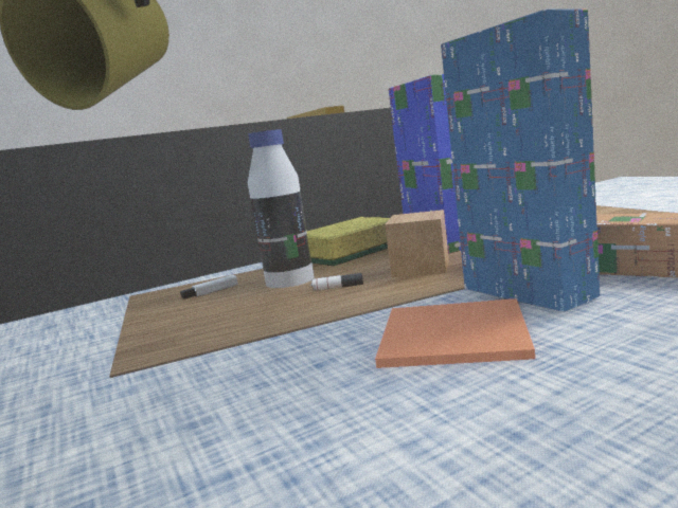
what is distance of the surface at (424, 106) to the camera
That's 519 millimetres.

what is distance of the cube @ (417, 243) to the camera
That's 463 millimetres.

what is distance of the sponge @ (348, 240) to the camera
That's 562 millimetres.

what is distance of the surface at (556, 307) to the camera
That's 337 millimetres.

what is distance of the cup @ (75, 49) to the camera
That's 421 millimetres.

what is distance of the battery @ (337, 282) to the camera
That's 464 millimetres.

